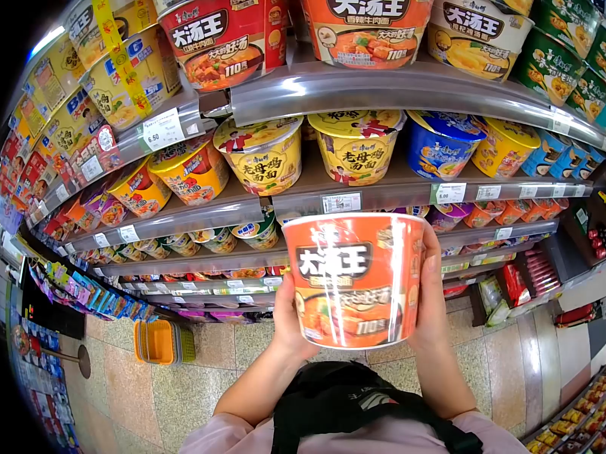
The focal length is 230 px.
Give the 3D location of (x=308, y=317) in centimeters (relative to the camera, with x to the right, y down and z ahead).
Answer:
(0.3, 7.7, 18.9)

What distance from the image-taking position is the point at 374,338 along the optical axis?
0.163m

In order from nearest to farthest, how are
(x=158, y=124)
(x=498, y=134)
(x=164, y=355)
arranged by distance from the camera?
(x=158, y=124) → (x=498, y=134) → (x=164, y=355)

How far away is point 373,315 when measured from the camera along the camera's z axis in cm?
16.3

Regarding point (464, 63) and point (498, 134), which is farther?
point (498, 134)

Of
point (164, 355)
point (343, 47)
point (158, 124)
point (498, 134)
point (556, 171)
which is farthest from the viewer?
point (164, 355)

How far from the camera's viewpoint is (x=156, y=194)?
380mm

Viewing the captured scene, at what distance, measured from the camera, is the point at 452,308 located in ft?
4.174

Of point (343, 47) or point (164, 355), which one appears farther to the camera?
point (164, 355)

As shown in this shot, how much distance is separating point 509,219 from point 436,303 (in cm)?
49.7

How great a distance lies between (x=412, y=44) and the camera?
0.154m

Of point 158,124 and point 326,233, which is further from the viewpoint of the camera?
point 158,124

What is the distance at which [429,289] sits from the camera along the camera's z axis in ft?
0.613

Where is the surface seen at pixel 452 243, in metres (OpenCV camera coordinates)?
(0.418, 0.044, 0.559)

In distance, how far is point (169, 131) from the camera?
0.706ft

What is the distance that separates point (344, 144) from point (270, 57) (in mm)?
142

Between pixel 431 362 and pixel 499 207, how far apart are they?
0.435m

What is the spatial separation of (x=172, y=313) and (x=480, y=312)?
1978 millimetres

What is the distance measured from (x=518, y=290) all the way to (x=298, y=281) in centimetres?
127.4

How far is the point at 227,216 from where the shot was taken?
503mm

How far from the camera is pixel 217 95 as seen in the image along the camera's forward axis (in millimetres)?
203

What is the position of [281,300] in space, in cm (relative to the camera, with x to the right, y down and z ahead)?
(-2.2, 7.0, 21.6)

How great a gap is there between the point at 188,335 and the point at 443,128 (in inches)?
67.39
